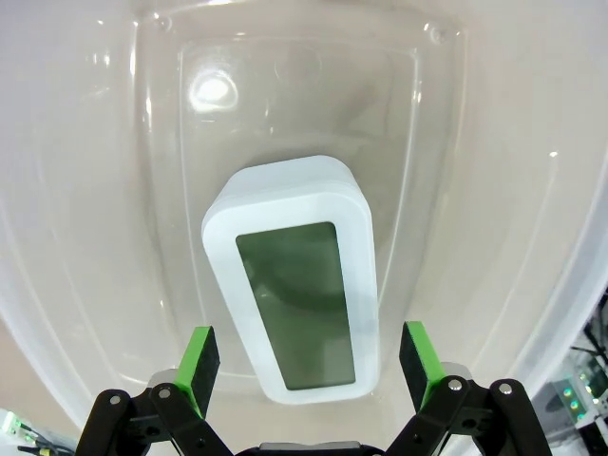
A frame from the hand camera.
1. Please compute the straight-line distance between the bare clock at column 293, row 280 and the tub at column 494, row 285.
about 13.8 cm
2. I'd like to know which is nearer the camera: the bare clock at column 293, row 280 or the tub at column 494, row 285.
the bare clock
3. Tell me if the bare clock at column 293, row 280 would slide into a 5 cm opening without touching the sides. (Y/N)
N
